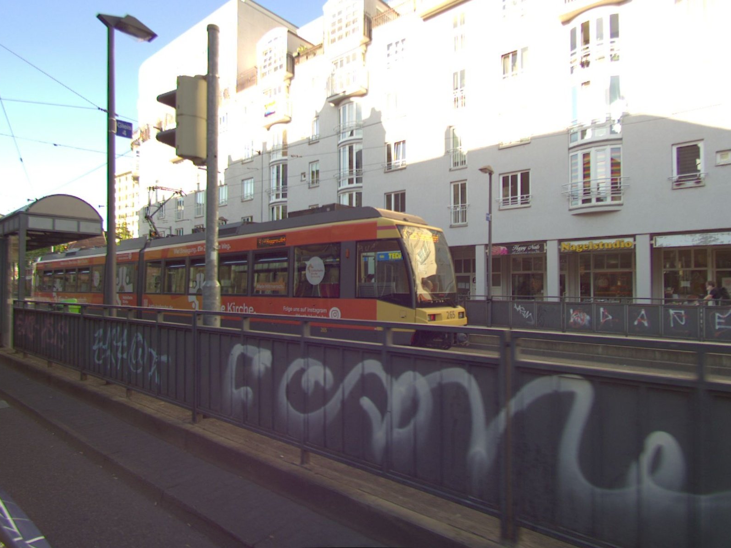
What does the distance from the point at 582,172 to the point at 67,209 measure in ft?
58.2

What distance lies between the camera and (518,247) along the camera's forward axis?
20448 millimetres

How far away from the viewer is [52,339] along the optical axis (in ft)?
21.2

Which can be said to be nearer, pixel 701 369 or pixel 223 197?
pixel 701 369

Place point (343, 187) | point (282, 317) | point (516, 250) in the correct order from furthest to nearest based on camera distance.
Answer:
1. point (343, 187)
2. point (516, 250)
3. point (282, 317)

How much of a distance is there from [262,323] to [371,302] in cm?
365

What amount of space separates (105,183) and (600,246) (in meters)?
17.8

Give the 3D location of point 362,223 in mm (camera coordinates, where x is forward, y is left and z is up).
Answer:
(10093, 79, 1085)

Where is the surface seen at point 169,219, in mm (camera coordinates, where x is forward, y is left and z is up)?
(40570, 17559, 4720)

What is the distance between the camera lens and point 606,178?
1795 cm

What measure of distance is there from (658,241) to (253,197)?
2478 cm

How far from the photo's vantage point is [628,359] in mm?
8897

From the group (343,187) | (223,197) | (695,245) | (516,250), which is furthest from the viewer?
(223,197)

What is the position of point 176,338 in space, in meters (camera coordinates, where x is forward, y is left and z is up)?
(14.25, 5.96, -1.97)

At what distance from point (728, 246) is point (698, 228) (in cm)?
321

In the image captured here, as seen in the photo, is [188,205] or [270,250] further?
[188,205]

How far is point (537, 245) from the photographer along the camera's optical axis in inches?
783

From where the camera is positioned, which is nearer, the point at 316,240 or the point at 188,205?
the point at 316,240

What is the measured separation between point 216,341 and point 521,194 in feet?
58.4

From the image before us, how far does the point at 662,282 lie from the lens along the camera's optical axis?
19.4 m

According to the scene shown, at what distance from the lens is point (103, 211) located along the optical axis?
5492mm

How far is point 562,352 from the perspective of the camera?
32.0ft

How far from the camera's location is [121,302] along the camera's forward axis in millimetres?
18299
